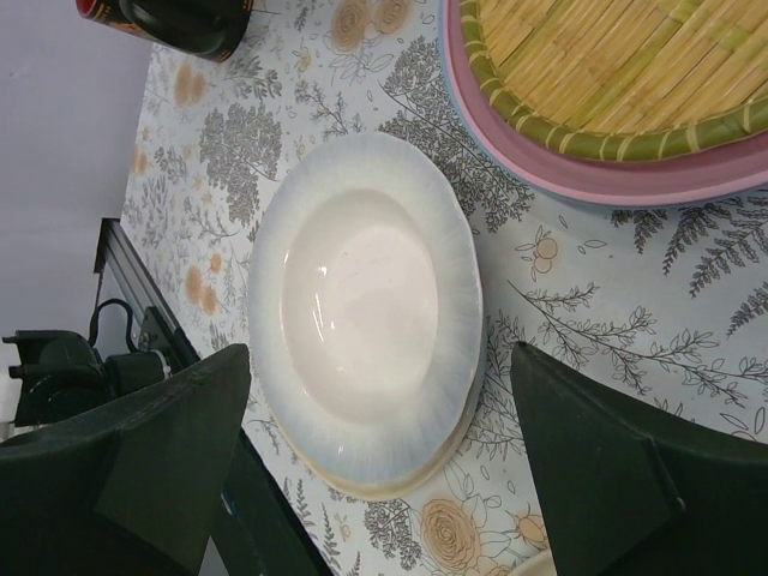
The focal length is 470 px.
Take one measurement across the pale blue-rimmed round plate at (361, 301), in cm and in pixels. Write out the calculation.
Real span ~ 18.1 cm
Edges: (366, 133), (366, 495)
Span in pixels = 495 - 133 = 362 px
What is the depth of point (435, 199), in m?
0.208
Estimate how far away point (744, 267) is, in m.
0.165
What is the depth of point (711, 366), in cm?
17.2
